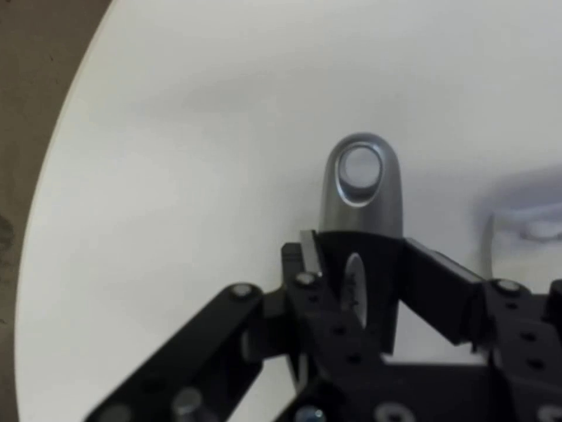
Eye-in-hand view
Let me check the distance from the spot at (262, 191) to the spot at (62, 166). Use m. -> 0.106 metres or so.
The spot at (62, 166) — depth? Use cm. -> Somewhere near 22.2 centimetres.
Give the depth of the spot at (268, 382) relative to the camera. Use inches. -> 9.7 inches or so.
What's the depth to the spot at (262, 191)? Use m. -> Maybe 0.208 metres.
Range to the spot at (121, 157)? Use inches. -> That's 8.5 inches.
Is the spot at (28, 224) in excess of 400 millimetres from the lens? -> no
